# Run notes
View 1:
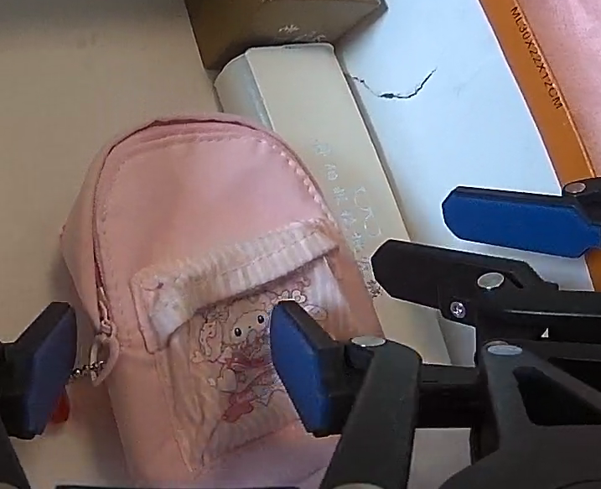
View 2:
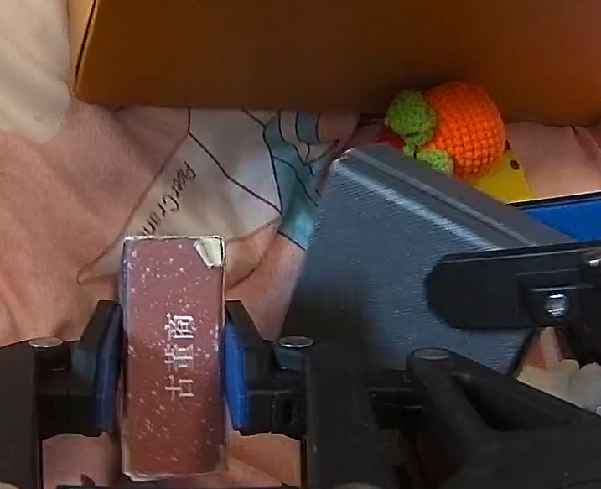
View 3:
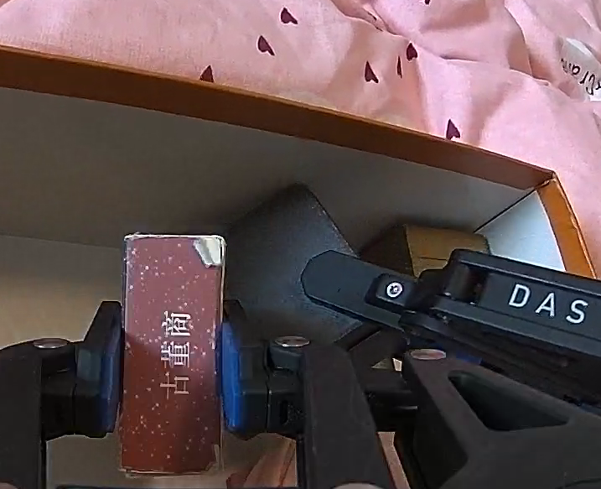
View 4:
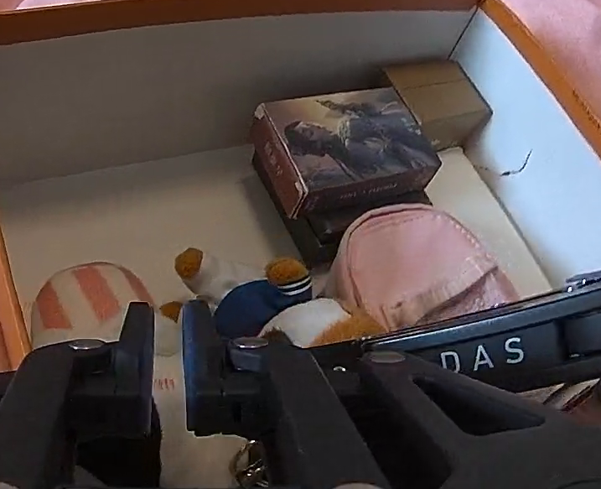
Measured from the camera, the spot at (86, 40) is 24.1cm away.
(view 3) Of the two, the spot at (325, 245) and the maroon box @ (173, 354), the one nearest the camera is the maroon box @ (173, 354).
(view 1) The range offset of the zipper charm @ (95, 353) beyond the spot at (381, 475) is 8.6cm.
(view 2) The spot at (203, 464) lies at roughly 13.1cm from the camera.
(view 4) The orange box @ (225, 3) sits 26.3cm from the camera.
